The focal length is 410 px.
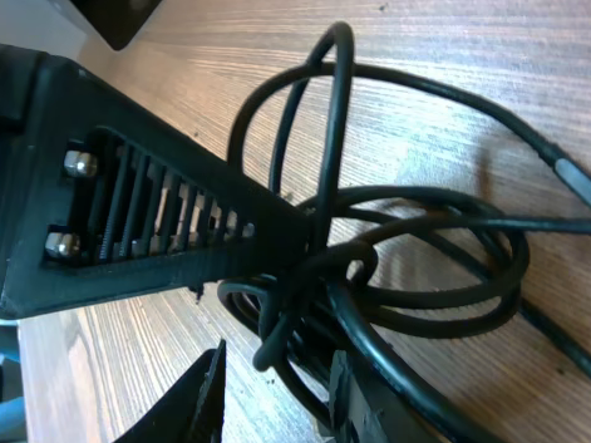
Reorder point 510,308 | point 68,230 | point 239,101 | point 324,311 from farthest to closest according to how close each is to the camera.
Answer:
point 239,101 > point 510,308 > point 324,311 > point 68,230

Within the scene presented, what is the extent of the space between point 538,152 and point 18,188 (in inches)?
7.00

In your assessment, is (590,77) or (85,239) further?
(590,77)

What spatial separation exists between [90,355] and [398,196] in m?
0.39

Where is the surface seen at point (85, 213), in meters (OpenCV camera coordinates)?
(-0.053, -0.002, 0.101)

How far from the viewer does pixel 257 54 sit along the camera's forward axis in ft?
1.10

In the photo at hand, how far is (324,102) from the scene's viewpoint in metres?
0.26

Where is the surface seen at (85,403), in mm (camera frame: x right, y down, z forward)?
(-214, 186, 407)

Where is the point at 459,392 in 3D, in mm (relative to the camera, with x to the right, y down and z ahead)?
(66, 68, 165)

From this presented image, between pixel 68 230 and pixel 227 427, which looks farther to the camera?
pixel 227 427

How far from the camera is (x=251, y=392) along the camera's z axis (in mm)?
246

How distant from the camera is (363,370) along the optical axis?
81 mm

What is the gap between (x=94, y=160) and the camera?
10.0 centimetres

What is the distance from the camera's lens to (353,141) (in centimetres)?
23.9

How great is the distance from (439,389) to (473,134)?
113mm

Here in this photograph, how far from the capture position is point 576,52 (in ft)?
0.54

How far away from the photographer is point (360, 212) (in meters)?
0.20

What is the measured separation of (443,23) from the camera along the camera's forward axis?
21.4 centimetres

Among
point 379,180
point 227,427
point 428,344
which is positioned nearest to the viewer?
point 428,344

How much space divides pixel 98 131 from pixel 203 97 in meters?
0.31

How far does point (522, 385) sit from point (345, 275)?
0.09 metres

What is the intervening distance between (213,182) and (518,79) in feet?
0.49

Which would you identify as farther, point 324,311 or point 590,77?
point 590,77
